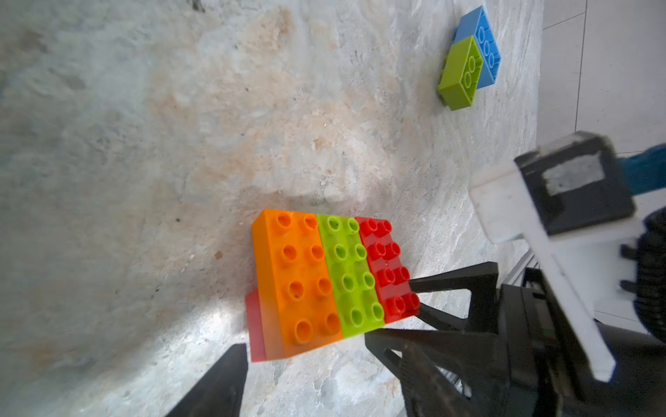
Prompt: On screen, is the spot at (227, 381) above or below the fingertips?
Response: In the photo, the spot at (227, 381) is below the fingertips.

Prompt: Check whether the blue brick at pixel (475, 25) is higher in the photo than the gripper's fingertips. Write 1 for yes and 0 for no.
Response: 1.

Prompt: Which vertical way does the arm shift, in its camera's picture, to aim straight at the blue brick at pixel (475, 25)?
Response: Camera frame says up.

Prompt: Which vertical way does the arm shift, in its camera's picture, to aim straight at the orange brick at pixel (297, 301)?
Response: Camera frame says up.

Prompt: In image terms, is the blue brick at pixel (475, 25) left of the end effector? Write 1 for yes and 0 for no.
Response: 0

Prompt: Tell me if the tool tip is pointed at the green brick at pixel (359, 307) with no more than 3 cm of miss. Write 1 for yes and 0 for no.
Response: 1

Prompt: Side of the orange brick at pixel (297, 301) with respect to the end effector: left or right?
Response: I'm going with left.

